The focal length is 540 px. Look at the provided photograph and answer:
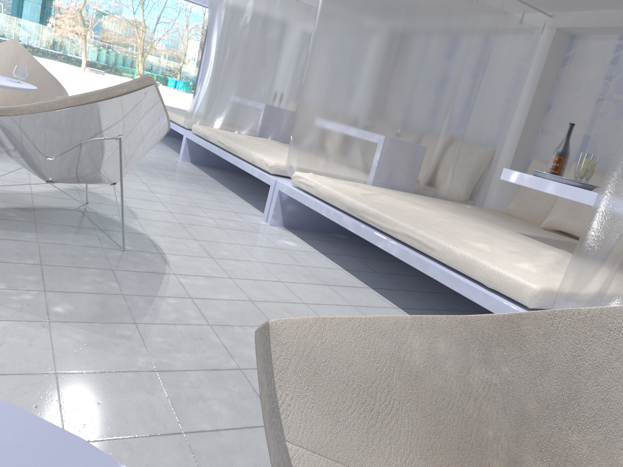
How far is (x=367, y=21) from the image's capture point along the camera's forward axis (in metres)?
3.55

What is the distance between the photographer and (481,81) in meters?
4.13

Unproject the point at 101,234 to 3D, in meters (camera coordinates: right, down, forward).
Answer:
(-0.97, 0.00, 2.50)

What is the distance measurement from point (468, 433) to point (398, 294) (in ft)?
6.40

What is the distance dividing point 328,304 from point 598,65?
316 cm

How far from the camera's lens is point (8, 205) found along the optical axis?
2571 millimetres

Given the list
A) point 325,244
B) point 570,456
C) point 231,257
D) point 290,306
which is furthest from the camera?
point 325,244

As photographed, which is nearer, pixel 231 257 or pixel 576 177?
pixel 231 257

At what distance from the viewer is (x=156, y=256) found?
2.40 meters

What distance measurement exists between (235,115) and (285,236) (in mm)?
2609

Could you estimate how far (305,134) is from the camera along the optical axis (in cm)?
359

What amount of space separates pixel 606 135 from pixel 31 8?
827 centimetres

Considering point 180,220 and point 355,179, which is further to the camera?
point 355,179

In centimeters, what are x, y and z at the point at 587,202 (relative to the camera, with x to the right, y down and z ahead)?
(130, -15, 255)

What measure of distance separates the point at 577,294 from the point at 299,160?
2138 millimetres

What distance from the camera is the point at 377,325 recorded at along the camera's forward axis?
885 mm

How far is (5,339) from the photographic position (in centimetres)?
143

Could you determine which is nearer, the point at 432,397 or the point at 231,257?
the point at 432,397

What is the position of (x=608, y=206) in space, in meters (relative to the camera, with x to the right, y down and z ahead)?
(0.95, -0.09, 1.74)

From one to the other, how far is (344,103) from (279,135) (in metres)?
2.37

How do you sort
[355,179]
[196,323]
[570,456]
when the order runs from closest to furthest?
[570,456]
[196,323]
[355,179]

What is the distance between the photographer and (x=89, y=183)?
8.15ft

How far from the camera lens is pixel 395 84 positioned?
3.79 m
